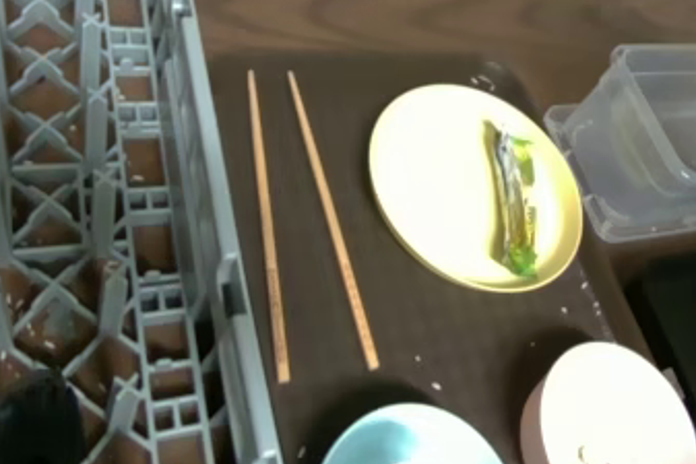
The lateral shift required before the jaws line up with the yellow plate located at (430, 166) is 3.7 centimetres to the right.
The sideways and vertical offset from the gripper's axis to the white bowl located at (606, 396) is 15.3 centimetres to the right and 27.1 centimetres down.
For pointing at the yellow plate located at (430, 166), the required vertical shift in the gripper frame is down.
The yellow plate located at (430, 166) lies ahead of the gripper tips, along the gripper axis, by 41.1 centimetres.
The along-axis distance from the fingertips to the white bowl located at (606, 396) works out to 27.4 centimetres.
